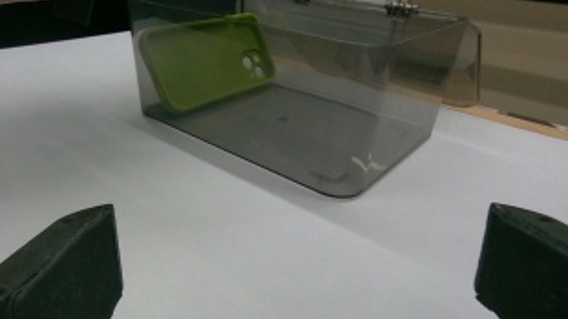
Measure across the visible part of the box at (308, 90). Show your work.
Real span ≈ 24.9 cm
Edges: (137, 67), (437, 109)
Span in the image = √((437 − 137)² + (109 − 67)²) = 303 px
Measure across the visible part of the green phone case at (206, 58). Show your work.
Real span ≈ 5.4 cm
Edges: (195, 23), (220, 99)
Span in the image = √((220 − 195)² + (99 − 23)²) = 80 px
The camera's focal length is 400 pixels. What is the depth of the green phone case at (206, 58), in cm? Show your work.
Depth = focal length × real span ÷ span in the image = 400 × 5.4 ÷ 80 = 27.0 cm
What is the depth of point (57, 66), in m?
0.47
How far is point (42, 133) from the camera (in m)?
0.32
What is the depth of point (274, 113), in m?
0.26
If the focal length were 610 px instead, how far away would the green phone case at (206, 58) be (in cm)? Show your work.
Depth = focal length × real span ÷ span in the image = 610 × 5.4 ÷ 80 = 41.2 cm
